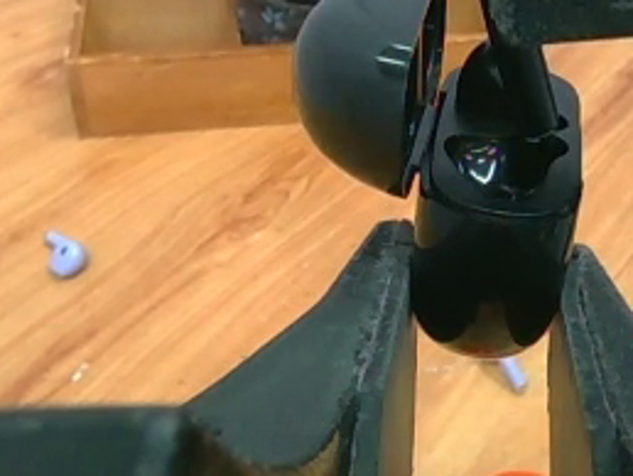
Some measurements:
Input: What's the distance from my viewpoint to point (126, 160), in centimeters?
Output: 53.5
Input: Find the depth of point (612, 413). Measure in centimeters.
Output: 7.9
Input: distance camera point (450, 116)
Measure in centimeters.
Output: 11.5
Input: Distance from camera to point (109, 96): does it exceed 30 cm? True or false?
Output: true
